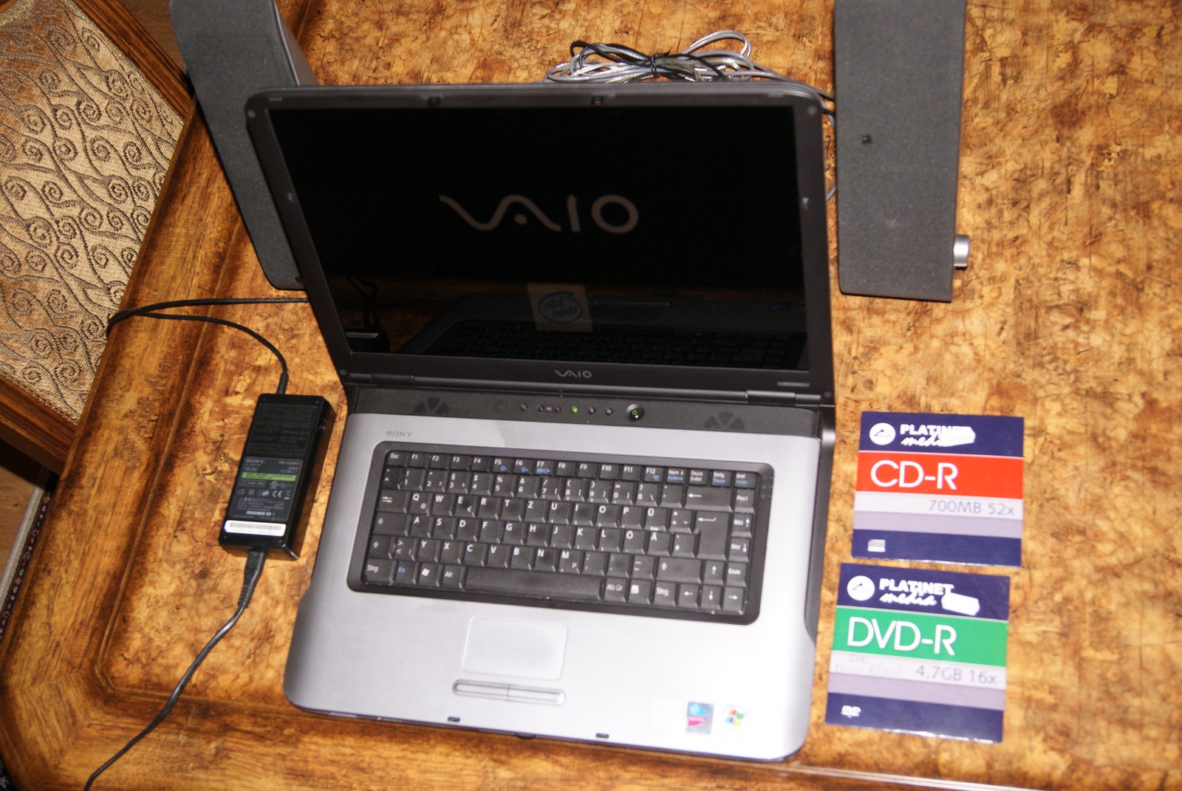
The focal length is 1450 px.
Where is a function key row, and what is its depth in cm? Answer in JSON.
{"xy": [570, 468], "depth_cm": 101.7}
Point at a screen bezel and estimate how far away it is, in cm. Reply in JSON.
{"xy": [549, 370], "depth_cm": 104.1}
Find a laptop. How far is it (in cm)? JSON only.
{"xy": [564, 405], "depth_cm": 104.5}
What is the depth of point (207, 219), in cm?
120.7
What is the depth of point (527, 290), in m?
1.014
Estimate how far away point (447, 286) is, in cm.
102.7
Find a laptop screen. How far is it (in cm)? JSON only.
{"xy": [557, 233], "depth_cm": 98.2}
